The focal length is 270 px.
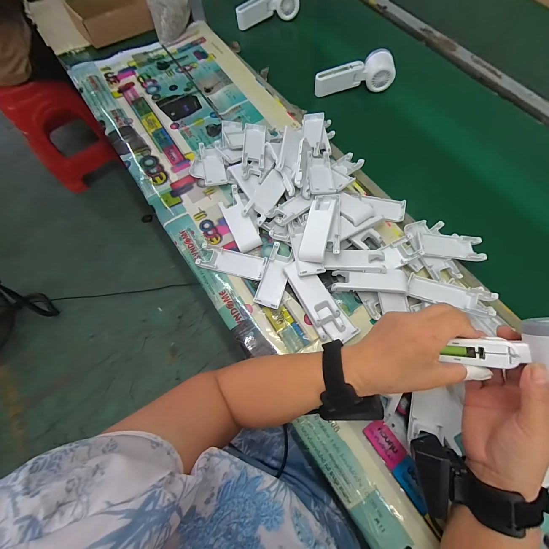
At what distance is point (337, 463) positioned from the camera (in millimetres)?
334

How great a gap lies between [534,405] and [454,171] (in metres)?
0.435

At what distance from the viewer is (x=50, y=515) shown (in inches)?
5.31

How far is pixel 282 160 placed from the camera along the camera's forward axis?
0.446 meters

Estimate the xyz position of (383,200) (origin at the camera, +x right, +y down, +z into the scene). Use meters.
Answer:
(0.186, -0.126, 0.464)

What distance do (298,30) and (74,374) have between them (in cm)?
138.4

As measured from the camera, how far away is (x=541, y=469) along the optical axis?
0.759 feet

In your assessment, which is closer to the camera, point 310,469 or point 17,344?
point 310,469

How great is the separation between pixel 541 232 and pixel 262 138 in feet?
1.665

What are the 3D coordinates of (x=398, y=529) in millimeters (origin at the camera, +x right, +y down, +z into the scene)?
(140, 289, 308)

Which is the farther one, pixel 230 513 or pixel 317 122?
pixel 317 122

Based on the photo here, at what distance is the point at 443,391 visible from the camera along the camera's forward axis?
0.353 metres

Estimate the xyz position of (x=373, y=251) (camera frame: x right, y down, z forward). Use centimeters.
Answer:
(14.8, -3.4, 40.7)

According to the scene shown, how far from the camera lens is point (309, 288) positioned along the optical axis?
391mm

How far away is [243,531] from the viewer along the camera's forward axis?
0.738 feet

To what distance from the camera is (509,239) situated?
0.479 meters

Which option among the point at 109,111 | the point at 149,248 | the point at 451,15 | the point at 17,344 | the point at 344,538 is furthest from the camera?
the point at 149,248

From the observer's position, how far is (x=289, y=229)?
1.424 ft

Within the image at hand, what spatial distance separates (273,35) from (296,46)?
0.069 metres

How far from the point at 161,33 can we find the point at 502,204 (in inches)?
32.34

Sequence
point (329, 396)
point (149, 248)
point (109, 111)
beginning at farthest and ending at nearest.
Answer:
point (149, 248), point (109, 111), point (329, 396)

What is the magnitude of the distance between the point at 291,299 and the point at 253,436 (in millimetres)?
233

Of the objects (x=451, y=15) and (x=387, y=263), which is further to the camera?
(x=451, y=15)
